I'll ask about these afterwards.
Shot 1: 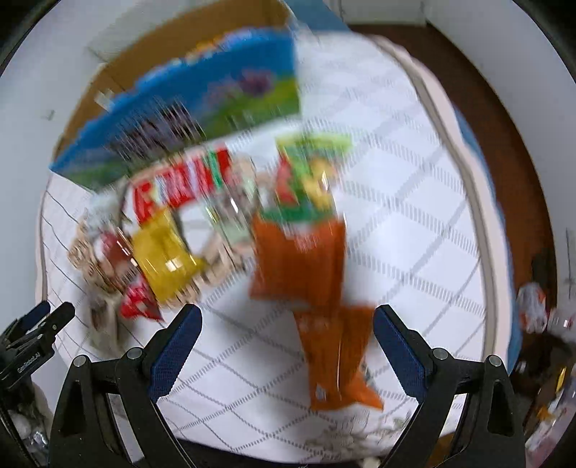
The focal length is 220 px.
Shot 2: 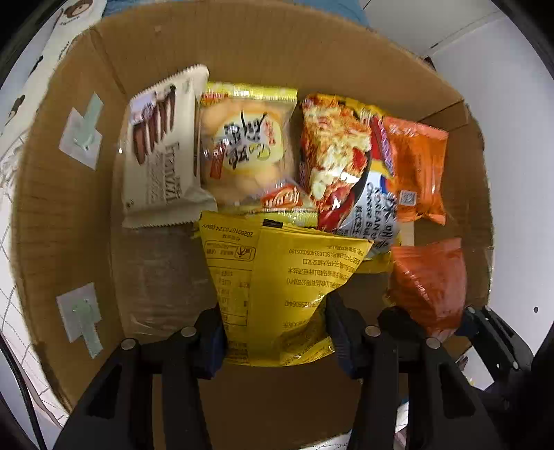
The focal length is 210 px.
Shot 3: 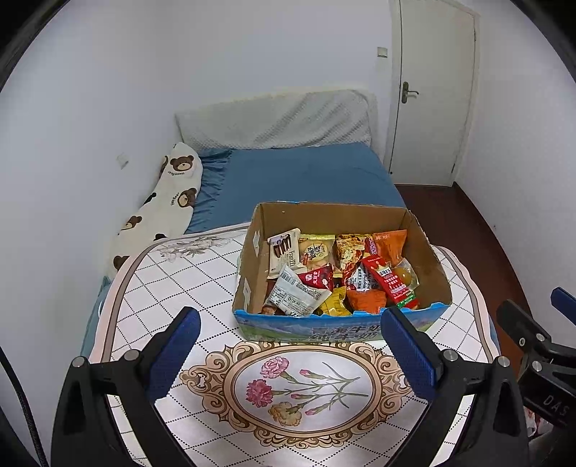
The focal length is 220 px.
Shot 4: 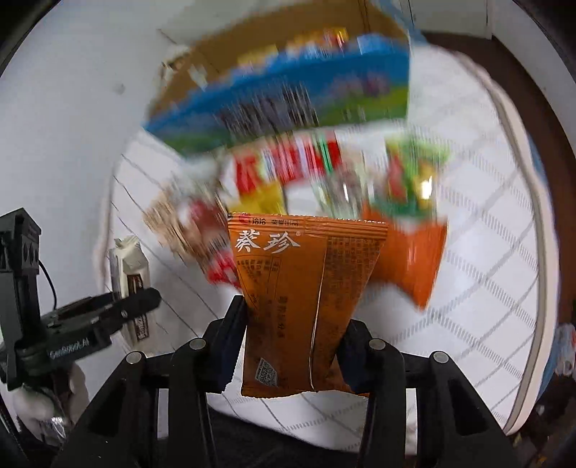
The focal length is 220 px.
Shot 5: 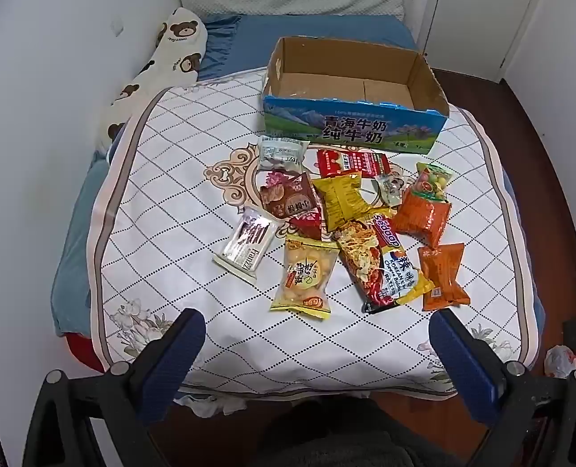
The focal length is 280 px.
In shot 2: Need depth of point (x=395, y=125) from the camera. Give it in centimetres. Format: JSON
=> {"answer_cm": 16.8}
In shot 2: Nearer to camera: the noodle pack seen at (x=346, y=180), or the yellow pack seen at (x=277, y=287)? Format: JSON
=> {"answer": "yellow pack"}
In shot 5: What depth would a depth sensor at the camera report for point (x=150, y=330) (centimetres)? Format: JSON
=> {"answer_cm": 41.8}
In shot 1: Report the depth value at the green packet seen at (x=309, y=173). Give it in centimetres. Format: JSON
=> {"answer_cm": 20.0}
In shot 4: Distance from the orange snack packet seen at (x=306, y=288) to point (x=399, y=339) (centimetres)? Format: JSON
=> {"answer_cm": 17.1}
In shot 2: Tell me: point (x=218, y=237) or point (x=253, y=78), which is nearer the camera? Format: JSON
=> {"answer": "point (x=218, y=237)"}
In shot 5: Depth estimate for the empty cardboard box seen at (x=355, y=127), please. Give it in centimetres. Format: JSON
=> {"answer_cm": 45.5}
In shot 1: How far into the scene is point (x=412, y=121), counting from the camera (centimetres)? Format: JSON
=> {"answer_cm": 20.1}
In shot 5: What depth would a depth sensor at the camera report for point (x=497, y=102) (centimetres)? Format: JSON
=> {"answer_cm": 154.1}
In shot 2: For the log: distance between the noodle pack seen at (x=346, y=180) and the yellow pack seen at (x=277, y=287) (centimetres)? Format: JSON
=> {"answer_cm": 10.3}
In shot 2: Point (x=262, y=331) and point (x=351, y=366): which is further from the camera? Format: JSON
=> {"answer": "point (x=262, y=331)"}
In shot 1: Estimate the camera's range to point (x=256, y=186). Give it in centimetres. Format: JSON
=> {"answer_cm": 21.7}
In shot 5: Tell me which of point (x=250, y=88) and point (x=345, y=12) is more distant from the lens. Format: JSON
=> {"answer": "point (x=345, y=12)"}
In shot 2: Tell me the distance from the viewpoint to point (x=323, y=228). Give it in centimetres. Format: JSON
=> {"answer_cm": 15.2}
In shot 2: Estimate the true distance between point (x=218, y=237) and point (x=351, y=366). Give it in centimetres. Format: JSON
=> {"answer_cm": 7.4}
